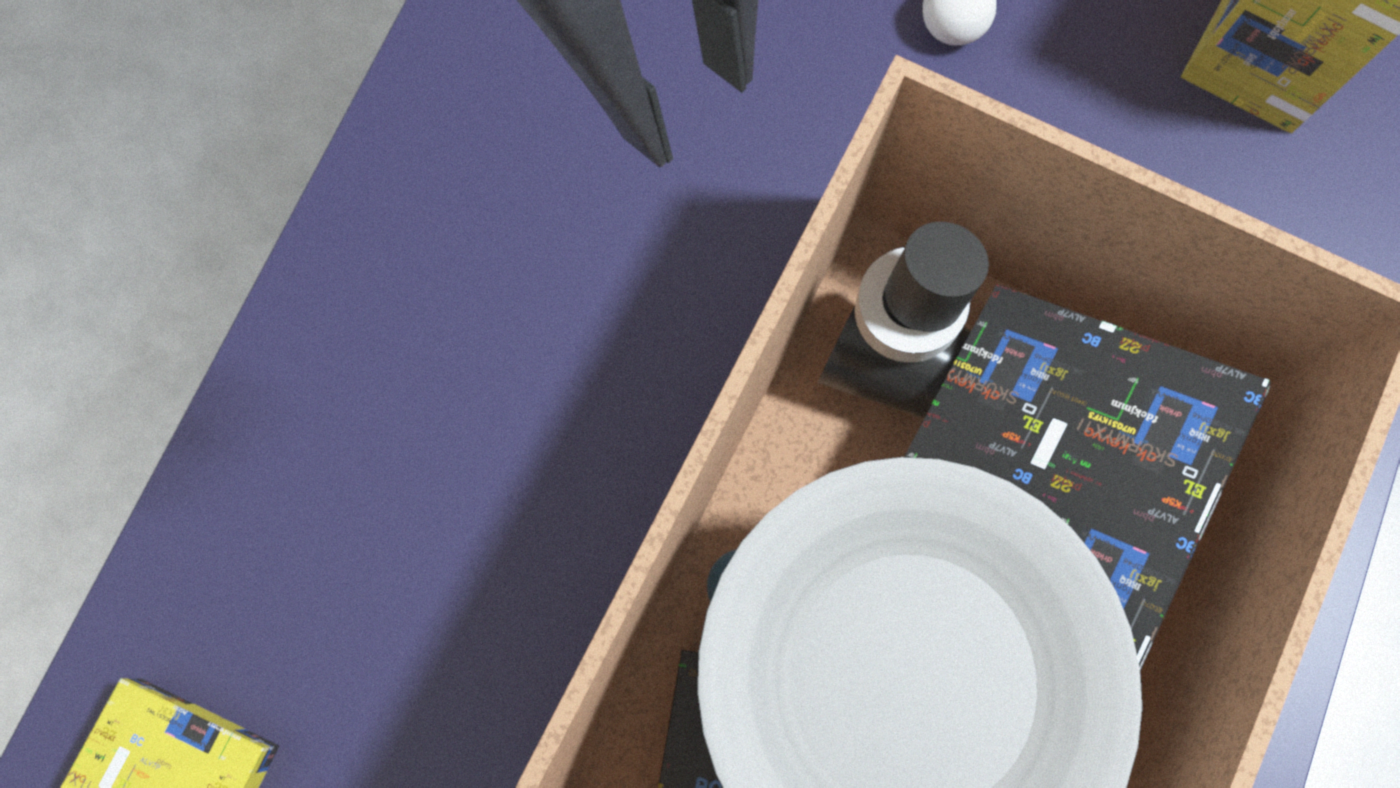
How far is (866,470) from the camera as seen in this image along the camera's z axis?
0.547 m

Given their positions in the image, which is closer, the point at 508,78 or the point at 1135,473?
the point at 1135,473

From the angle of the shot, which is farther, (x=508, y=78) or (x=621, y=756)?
(x=508, y=78)

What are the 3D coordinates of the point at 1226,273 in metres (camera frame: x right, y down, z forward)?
(0.250, -0.057, 0.580)

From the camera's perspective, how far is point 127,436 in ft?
4.728

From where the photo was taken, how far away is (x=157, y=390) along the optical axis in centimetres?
145.4

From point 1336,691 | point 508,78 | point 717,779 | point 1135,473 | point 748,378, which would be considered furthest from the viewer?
point 1336,691

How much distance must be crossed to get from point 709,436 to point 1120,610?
0.201 metres

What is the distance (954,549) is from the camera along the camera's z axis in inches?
21.78

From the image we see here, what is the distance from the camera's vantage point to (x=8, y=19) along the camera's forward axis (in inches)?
61.72

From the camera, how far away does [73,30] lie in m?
1.564

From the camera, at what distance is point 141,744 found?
0.623 metres

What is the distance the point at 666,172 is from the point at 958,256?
0.218 meters

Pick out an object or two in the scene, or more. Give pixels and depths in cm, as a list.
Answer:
- cylinder (936, 276): 56.9 cm

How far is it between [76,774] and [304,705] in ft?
0.371

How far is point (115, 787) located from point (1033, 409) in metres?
0.499

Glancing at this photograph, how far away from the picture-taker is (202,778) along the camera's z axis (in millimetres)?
620

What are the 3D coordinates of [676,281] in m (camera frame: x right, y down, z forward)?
(-0.014, -0.065, 0.711)
